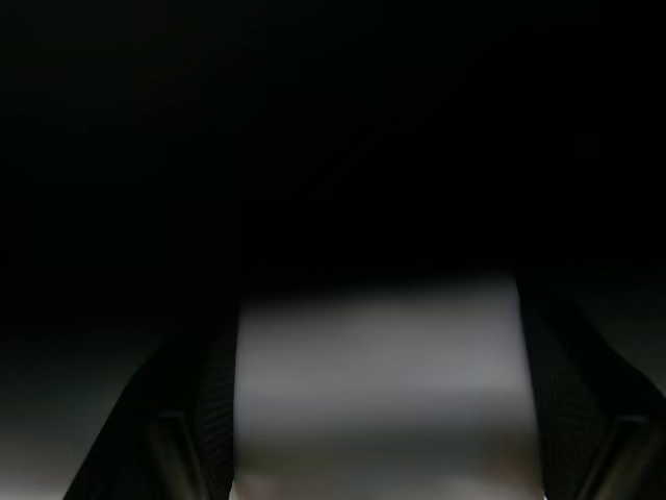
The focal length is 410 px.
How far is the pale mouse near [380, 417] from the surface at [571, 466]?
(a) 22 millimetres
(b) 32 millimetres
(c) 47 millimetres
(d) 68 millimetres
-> b
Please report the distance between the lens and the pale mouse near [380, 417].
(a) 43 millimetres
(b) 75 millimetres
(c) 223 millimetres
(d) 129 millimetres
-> b
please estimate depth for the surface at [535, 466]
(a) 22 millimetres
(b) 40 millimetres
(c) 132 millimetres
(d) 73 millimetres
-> d
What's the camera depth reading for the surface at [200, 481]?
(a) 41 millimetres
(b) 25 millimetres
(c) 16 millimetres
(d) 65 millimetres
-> d
